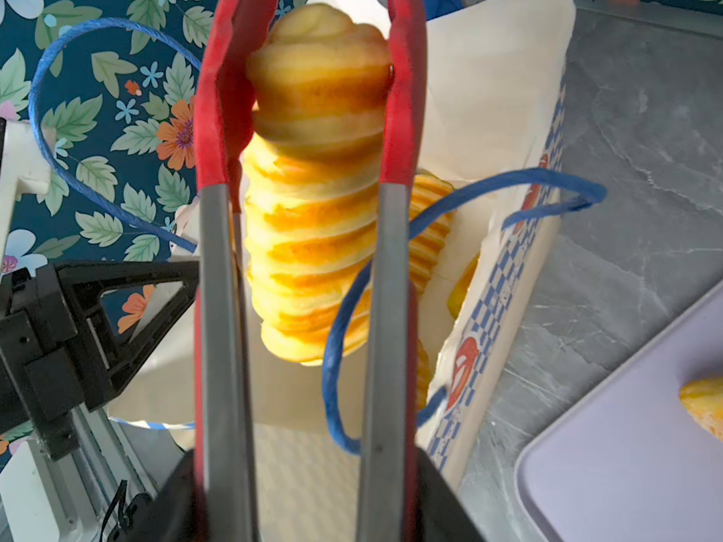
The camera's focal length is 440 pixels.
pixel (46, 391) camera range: 17.9 cm
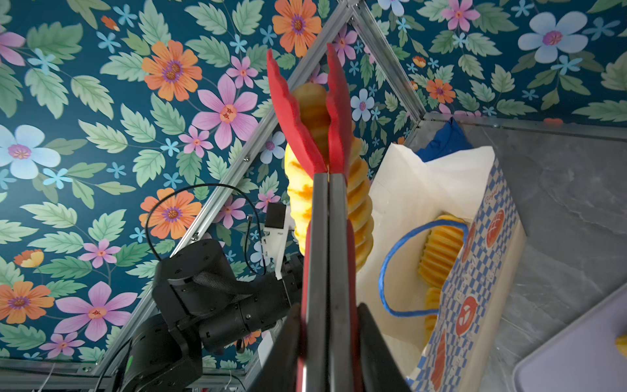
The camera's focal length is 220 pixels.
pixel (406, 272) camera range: 41.1 cm
